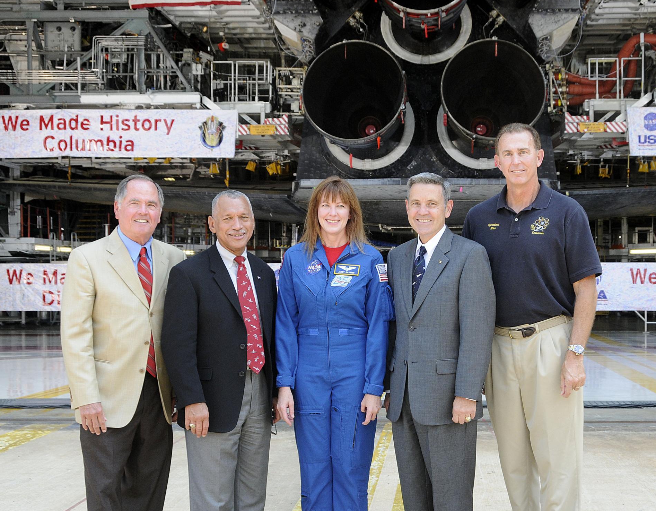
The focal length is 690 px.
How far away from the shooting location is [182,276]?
3134 mm

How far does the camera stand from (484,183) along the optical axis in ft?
26.3

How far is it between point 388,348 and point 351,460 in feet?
1.80

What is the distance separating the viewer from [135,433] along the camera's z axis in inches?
124

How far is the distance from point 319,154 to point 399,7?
208cm

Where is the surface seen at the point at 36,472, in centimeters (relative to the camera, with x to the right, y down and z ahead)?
(-208, 155, 493)

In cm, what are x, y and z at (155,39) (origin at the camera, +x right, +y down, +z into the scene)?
(-353, -439, 1436)

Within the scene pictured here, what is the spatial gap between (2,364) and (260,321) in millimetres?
8596

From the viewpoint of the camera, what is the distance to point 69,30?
15378mm

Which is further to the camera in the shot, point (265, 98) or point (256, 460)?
point (265, 98)

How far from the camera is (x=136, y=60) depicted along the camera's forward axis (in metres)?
14.1

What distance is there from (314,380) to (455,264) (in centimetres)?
83

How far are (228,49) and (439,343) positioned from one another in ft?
47.6

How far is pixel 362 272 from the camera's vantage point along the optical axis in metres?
3.23

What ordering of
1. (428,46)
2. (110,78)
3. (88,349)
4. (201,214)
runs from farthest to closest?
(201,214) → (110,78) → (428,46) → (88,349)

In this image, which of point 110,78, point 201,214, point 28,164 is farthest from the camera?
point 201,214

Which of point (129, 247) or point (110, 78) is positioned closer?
point (129, 247)

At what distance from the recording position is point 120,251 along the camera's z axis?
3.18 metres

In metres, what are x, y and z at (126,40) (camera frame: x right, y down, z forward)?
(-4.09, -4.37, 14.33)

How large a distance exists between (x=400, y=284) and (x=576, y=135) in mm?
10084

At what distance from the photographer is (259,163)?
18886 millimetres

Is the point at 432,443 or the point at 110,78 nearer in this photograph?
the point at 432,443

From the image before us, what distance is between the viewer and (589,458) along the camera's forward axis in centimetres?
511
